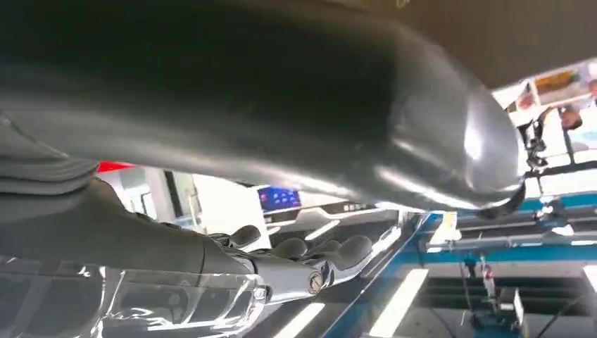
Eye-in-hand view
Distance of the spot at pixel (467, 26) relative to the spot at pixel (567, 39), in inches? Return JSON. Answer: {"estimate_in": 2.7}
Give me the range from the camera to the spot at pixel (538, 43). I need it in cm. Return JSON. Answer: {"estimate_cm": 22.4}
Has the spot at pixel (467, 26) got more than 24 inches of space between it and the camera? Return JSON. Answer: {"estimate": false}
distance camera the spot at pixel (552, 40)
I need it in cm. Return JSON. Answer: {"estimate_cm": 21.9}
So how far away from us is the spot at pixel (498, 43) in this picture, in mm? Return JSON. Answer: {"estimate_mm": 239}
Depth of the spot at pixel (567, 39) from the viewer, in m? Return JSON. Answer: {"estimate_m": 0.215}
